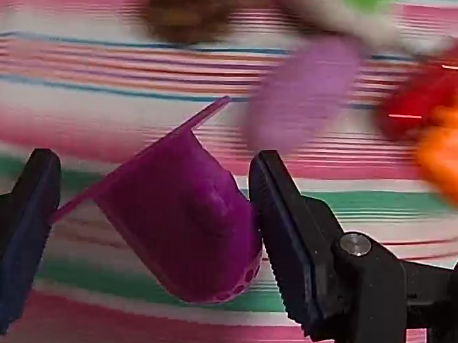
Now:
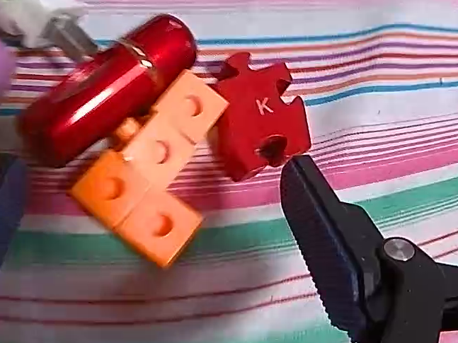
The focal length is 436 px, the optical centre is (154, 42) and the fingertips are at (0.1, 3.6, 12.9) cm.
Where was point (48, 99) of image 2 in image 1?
[400, 92]
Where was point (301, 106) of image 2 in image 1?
out of view
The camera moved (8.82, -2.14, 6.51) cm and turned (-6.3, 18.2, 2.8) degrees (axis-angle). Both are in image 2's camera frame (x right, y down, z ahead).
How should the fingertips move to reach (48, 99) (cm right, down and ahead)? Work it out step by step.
Match in image 1: (400, 92)
Lens distortion: too large to triangulate
Depth ~ 14.4 cm
Right of the camera = (x - centre x) * depth / focal length = (48 - 154) * 14.4 / 436 = -3.5 cm
Down from the camera = (y - centre y) * depth / focal length = (99 - 42) * 14.4 / 436 = 1.9 cm
Offset = (right, down, depth) - fingertips = (-3.5, 1.9, 14.4) - (0.1, 3.6, 12.9) = (-3.6, -1.7, 1.5) cm
If I closed now, would that point be between the fingertips? no
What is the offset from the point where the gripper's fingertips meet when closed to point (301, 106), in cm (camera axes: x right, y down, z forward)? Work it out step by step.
Match in image 1: out of view, so can't triangulate
Depth ~ 15.7 cm
Right of the camera ~ 5.6 cm
Down from the camera ~ 2.4 cm
Offset = (right, down, depth) - fingertips = (5.6, 2.4, 15.7) - (0.1, 3.6, 12.9) = (5.5, -1.2, 2.8) cm
If I closed now, would that point be between the fingertips? no
